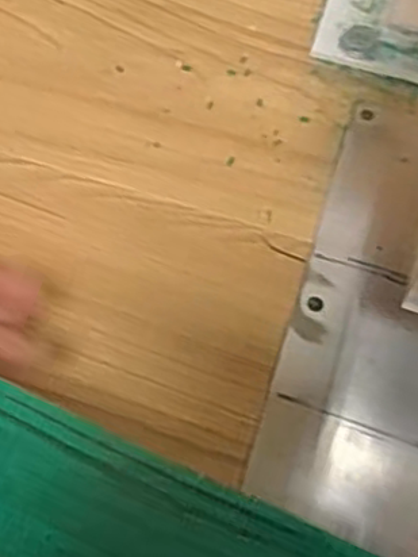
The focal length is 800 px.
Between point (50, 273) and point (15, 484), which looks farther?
point (50, 273)

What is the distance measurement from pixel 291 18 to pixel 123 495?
292 millimetres

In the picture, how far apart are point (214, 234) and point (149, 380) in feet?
0.266

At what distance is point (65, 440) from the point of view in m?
0.279

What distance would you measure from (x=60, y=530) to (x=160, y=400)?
80 mm

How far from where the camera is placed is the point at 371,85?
0.437m

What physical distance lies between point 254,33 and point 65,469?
0.909 feet

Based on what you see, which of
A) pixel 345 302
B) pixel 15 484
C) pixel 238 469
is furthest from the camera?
pixel 345 302

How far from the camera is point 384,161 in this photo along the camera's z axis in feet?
1.349

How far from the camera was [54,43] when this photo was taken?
1.432 feet

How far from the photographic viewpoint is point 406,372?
0.365 m

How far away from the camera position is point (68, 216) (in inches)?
15.06

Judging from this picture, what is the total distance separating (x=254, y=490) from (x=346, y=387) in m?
0.060

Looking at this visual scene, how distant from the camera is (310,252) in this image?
38.6 centimetres

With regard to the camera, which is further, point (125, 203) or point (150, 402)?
point (125, 203)

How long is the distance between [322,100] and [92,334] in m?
0.181

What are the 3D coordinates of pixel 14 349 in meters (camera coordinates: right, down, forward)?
(-0.067, 0.024, 0.272)

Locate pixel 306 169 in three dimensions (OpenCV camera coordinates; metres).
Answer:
(0.049, -0.055, 0.407)

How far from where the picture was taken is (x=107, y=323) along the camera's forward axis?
358 mm

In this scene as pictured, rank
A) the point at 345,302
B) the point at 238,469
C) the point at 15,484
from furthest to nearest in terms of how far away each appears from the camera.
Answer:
the point at 345,302, the point at 238,469, the point at 15,484

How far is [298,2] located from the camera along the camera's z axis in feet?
1.514

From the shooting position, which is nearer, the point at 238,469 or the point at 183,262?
the point at 238,469

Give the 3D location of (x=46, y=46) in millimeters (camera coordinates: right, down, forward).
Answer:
(-92, -132, 435)
